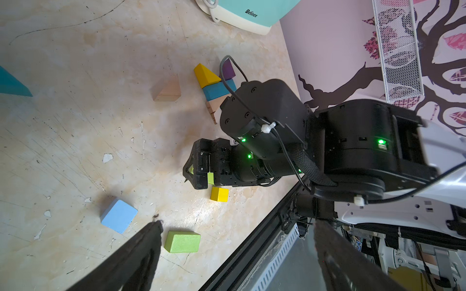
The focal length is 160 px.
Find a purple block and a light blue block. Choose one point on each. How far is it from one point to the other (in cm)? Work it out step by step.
Purple block: at (228, 73), depth ≈ 38.9 cm
Light blue block: at (117, 217), depth ≈ 20.9 cm
Offset across the image ≈ 27.8 cm
Depth offset = 38.9 - 20.9 = 18.0 cm
Total distance = sqrt(offset across the image^2 + depth offset^2) = sqrt(27.8^2 + 18.0^2) = 33.1 cm
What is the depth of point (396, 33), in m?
0.501
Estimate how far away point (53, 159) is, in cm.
19.9
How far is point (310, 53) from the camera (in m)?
0.678
